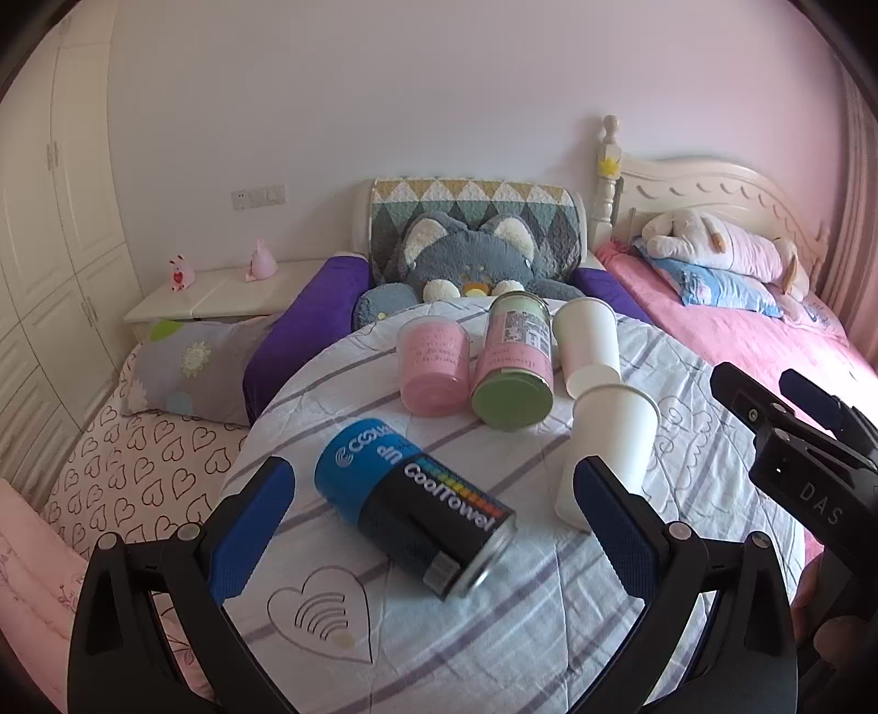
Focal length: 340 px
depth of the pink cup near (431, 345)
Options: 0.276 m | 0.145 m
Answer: 0.276 m
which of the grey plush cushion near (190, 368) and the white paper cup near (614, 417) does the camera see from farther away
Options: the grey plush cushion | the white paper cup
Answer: the grey plush cushion
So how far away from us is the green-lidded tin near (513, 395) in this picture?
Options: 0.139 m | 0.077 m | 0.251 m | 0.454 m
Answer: 0.251 m
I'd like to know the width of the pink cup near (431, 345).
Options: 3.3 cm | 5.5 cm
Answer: 5.5 cm
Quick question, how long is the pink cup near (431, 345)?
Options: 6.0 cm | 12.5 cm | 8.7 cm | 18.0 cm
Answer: 8.7 cm
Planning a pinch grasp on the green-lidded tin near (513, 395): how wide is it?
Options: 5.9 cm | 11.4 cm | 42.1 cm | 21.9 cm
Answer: 5.9 cm
